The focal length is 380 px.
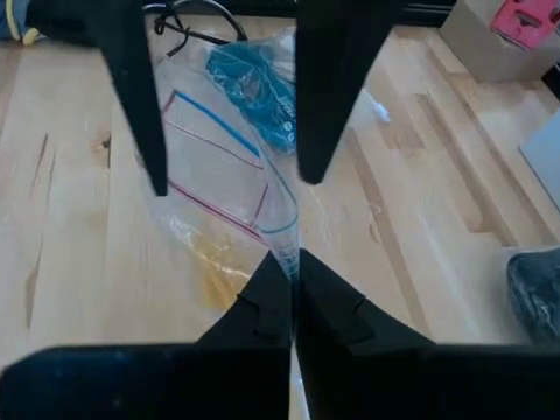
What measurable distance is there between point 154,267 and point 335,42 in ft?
0.692

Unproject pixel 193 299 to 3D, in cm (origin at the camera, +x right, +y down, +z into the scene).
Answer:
(-6.1, 6.2, 26.3)

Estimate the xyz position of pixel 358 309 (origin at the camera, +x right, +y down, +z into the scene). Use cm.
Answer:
(1.5, 1.9, 7.2)

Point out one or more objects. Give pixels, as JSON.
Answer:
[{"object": "clear zip bag", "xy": [225, 188]}, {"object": "zip strip", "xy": [288, 247]}]

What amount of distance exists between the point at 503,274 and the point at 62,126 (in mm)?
398

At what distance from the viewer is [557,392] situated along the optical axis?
0.039 m

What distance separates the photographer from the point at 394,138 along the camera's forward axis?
39.6 centimetres

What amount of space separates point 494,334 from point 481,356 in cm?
30.9

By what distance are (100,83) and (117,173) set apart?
0.110m

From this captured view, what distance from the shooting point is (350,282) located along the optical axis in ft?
0.973

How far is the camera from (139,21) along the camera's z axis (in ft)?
0.282

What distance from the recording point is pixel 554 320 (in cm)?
27.0

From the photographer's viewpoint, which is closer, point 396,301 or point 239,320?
point 239,320

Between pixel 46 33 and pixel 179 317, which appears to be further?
pixel 46 33

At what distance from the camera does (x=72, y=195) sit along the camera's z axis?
28.5 centimetres

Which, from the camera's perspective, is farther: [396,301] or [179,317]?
[396,301]

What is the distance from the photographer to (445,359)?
3.8 centimetres

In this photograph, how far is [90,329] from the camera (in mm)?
238
